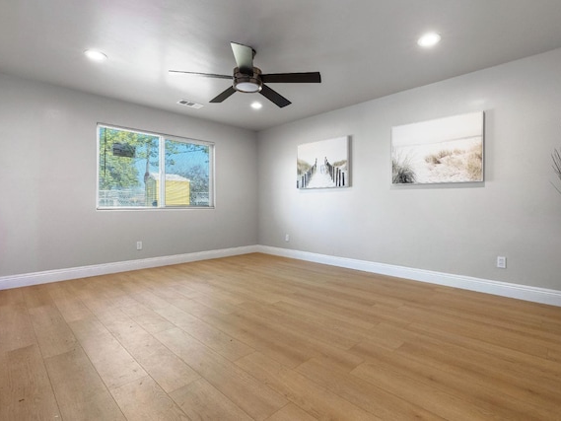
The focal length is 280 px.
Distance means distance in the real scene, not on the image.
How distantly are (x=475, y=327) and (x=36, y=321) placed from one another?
3773 millimetres

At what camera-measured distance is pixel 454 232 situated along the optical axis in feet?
11.3

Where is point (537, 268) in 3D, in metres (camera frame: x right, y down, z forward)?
(2.71, 0.61, 2.86)

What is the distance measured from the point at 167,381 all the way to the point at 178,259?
352cm

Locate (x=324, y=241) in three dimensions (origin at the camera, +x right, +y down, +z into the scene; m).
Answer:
(0.79, 0.54, 4.87)

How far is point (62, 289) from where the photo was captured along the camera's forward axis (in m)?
3.45

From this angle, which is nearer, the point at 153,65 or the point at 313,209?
the point at 153,65

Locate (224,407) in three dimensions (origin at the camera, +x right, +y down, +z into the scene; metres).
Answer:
(-0.28, 0.99, 1.40)

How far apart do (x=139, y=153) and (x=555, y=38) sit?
5.41 metres

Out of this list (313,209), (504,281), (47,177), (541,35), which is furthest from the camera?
(313,209)

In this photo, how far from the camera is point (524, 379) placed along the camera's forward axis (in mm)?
1600

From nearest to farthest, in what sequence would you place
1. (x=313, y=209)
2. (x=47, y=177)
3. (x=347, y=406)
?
1. (x=347, y=406)
2. (x=47, y=177)
3. (x=313, y=209)

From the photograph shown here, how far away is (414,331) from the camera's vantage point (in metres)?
2.23

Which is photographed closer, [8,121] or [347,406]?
[347,406]

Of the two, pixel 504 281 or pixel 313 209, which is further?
pixel 313 209

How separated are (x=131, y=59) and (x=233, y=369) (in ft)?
10.6

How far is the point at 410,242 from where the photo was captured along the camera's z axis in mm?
3807

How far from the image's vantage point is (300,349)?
6.46ft

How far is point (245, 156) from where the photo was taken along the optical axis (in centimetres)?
598

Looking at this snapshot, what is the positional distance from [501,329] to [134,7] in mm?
3966

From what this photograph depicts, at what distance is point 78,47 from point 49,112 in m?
1.43

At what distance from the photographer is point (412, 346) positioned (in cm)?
199

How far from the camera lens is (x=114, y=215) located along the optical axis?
4.31 m
